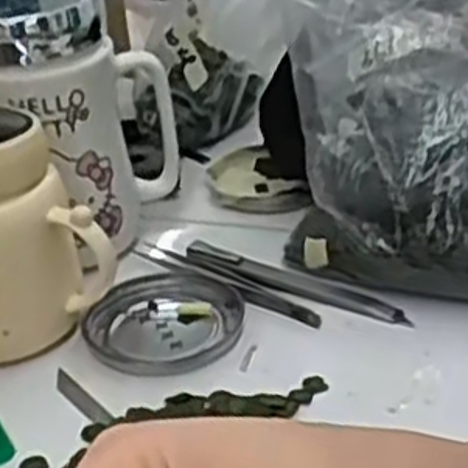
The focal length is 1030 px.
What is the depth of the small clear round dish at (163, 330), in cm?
51.8
